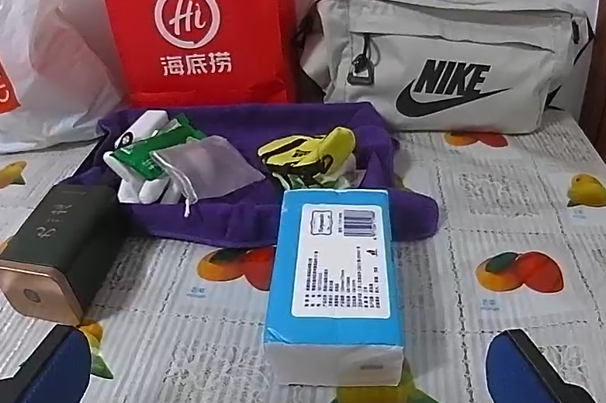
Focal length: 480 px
i wonder if the blue tissue pack is wider than 4 centimetres
Answer yes or no.
Answer:
yes
In this image, which is closer: the dark green box or the grey drawstring pouch?
Answer:
dark green box
Taking depth into account, what's the distance between the grey drawstring pouch at x=205, y=167 and the blue tissue pack at x=338, y=264 in cm? Roughly is fine. Digits only.
Answer:
23
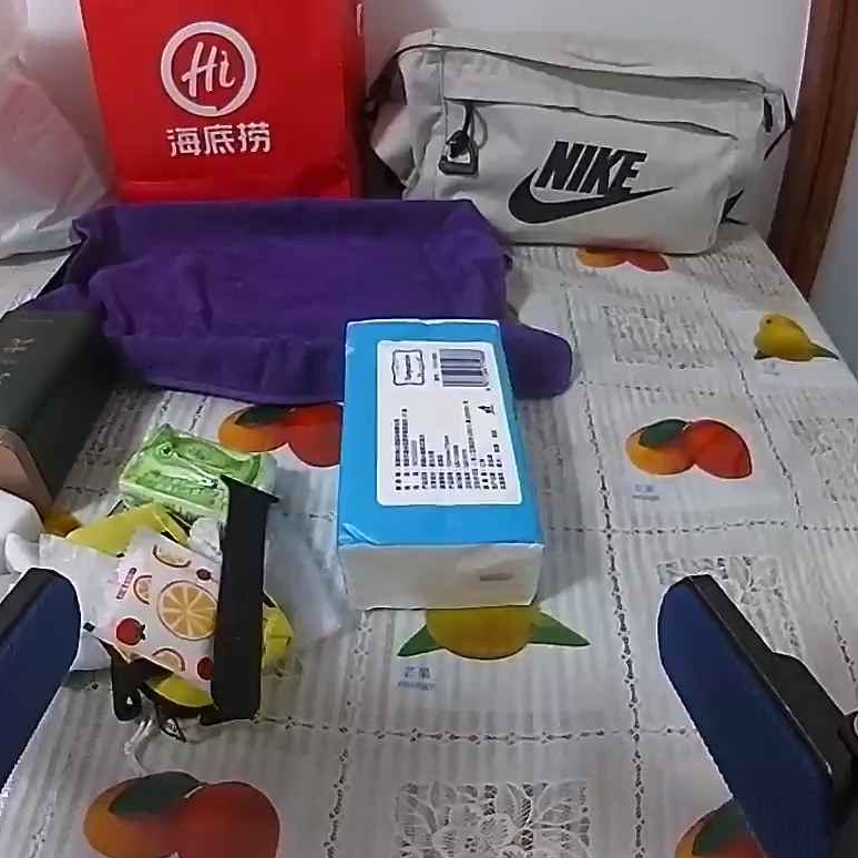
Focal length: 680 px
In this image, which is closer: the dark tin box or the fruit-print pouch?
Answer:
fruit-print pouch
Taking depth into account, what's the distance between the dark tin box at x=13, y=402 and the black strap at x=241, y=603 in cm? Roughly is fine. Digits only.
Answer:
18
